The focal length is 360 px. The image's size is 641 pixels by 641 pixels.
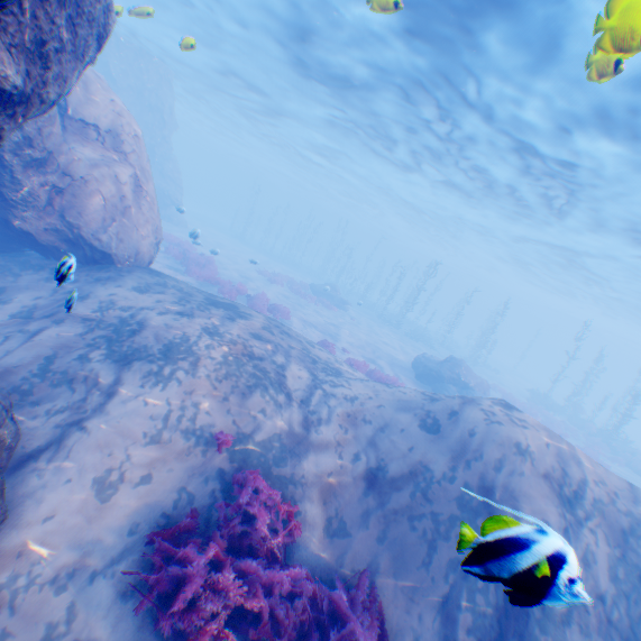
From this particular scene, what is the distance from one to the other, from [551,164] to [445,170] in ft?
27.9

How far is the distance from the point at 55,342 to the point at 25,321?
1.15 meters

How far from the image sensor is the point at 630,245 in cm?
2256

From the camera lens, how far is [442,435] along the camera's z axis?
696cm

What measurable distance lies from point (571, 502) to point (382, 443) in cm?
330

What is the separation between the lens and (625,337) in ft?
205

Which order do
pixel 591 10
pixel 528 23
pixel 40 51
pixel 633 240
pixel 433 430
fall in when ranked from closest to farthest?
1. pixel 40 51
2. pixel 433 430
3. pixel 591 10
4. pixel 528 23
5. pixel 633 240

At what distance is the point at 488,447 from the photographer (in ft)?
21.5

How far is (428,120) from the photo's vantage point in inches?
754

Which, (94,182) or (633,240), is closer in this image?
(94,182)

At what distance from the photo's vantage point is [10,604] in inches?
144

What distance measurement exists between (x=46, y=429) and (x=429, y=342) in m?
34.1

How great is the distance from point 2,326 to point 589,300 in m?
55.8

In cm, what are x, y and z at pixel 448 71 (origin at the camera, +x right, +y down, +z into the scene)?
(499, -972, 1431)

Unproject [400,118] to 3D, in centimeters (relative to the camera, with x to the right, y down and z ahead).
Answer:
(447, -1135, 2051)

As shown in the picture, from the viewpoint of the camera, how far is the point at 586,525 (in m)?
6.00

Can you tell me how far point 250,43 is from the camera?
2019 cm

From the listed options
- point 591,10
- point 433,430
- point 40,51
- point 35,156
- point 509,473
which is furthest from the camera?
point 591,10

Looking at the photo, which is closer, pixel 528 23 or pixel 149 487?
pixel 149 487

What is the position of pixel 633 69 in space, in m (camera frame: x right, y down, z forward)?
(8.72, -7.00, 10.30)

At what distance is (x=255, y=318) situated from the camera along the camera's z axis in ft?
33.6

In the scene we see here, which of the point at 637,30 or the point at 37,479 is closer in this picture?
the point at 637,30

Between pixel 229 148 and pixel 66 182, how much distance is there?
68487 millimetres
